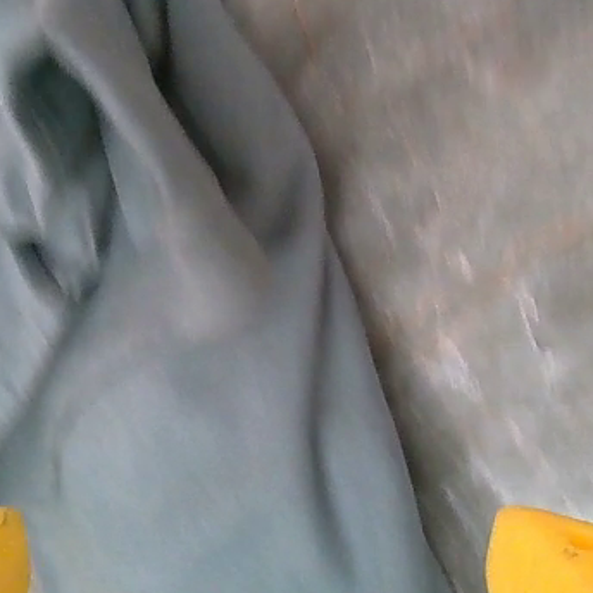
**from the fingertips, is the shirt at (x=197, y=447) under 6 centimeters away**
No

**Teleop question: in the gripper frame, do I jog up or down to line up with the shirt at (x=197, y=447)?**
Down

